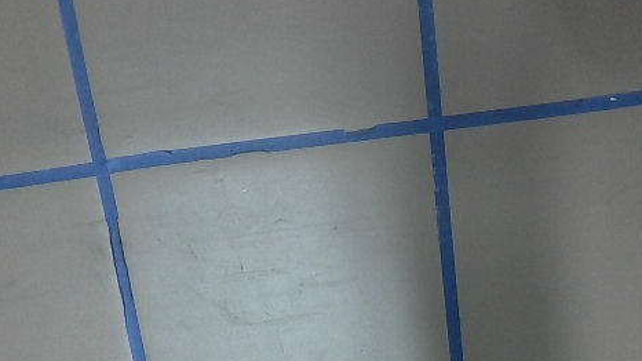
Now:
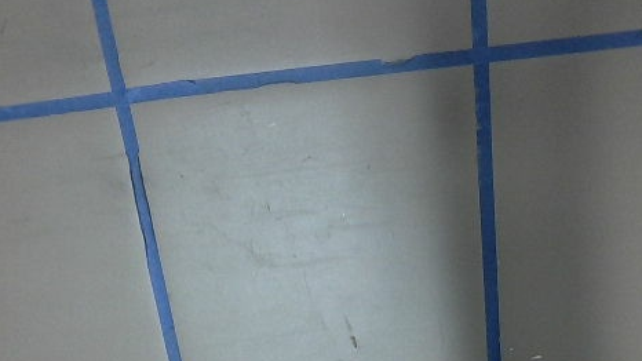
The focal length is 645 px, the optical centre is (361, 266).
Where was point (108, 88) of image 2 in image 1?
[89, 159]
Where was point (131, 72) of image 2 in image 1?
[111, 144]
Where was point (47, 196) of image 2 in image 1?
[29, 261]
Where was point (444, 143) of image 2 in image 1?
[405, 205]
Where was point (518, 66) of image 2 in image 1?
[471, 134]
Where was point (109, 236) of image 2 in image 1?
[88, 298]
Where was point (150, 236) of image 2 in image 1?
[128, 297]
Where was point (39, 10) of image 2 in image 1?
[25, 89]
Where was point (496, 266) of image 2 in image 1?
[459, 319]
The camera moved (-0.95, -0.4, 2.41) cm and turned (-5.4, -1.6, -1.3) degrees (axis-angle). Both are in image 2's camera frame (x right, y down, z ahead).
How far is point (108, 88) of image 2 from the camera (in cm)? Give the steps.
In image 1: (89, 159)
Lens distortion: small
Corrected for the turn = (89, 159) rotated by (5.4, 1.6, 1.3) degrees = (108, 91)
Parallax in y = 91 - 88 = 3 px, too small to triangulate
Estimated depth ≈ 43.0 cm
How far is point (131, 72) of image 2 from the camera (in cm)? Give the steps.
In image 1: (111, 144)
Lens distortion: small
Corrected for the turn = (111, 144) rotated by (5.4, 1.6, 1.3) degrees = (130, 76)
Parallax in y = 76 - 72 = 4 px, too small to triangulate
Estimated depth ≈ 42.6 cm
